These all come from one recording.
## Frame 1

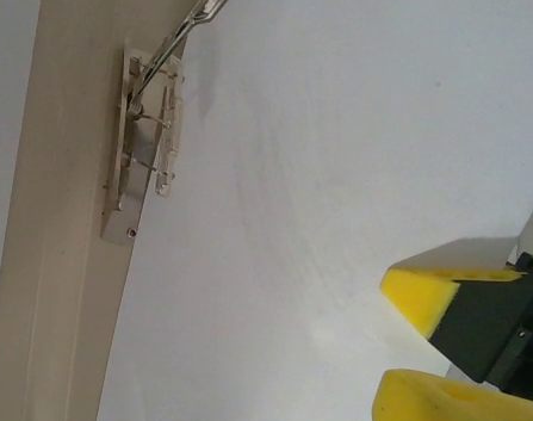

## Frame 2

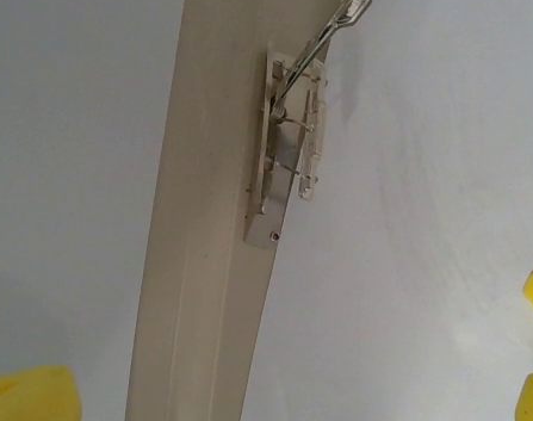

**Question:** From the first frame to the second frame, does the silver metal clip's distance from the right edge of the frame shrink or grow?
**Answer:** shrink

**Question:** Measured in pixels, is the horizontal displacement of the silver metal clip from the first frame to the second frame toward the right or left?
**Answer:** right

